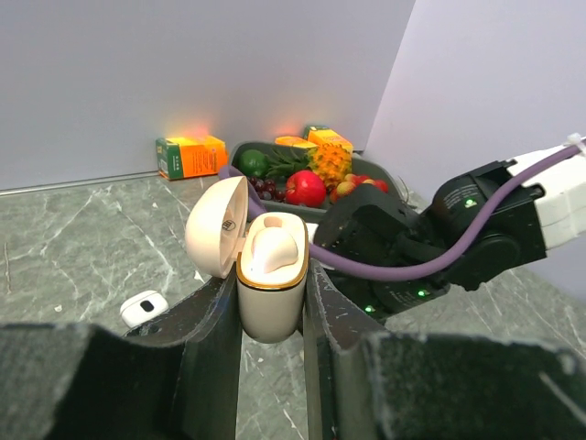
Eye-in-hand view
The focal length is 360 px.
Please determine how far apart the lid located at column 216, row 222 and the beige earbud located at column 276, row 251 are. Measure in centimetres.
Just about 2.0 centimetres.
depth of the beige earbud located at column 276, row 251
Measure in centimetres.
11.0 centimetres.
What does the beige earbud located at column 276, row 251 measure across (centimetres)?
That'd be about 1.4 centimetres.
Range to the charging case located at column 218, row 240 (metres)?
Approximately 0.102 metres.
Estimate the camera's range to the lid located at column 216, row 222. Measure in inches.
Somewhere near 4.1 inches.
